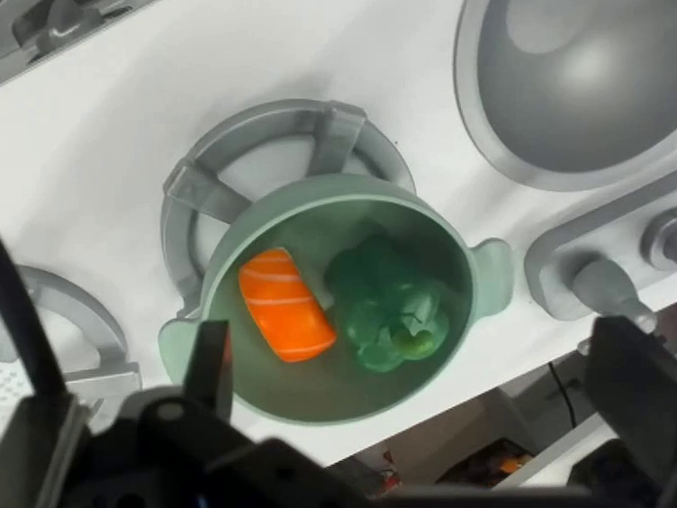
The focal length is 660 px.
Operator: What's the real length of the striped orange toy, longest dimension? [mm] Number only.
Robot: 53
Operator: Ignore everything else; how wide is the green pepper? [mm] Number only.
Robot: 46
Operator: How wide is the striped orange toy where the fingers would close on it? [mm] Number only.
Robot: 28
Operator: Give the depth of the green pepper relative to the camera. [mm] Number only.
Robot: 280
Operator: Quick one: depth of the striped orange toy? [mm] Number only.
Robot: 286
